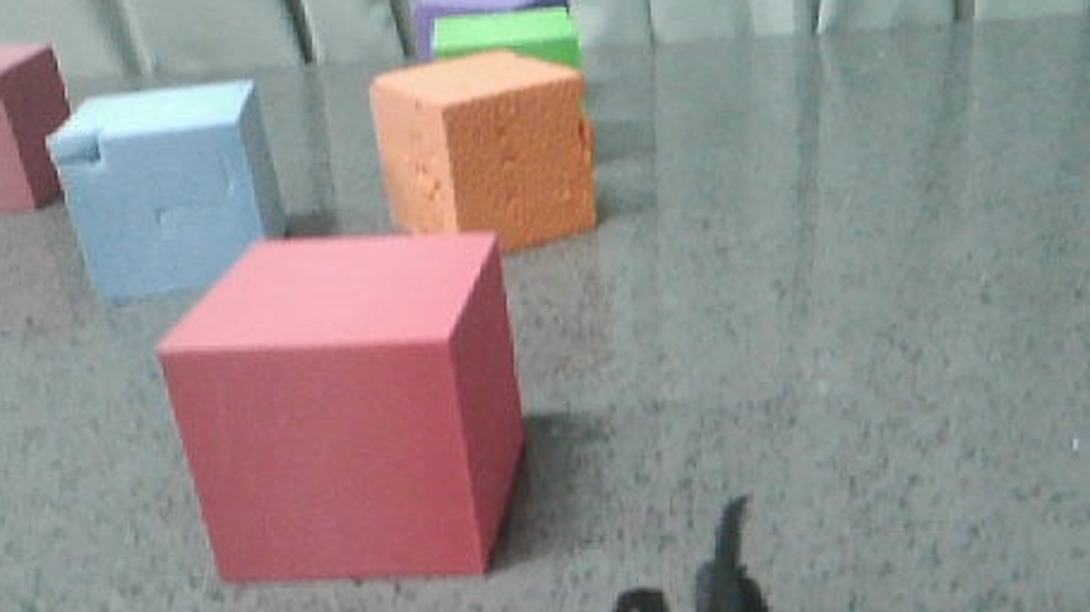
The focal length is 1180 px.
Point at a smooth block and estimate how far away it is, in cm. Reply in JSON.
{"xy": [344, 375], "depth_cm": 24.8}
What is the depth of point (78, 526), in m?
0.300
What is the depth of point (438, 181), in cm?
43.8
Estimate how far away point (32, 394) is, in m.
0.370
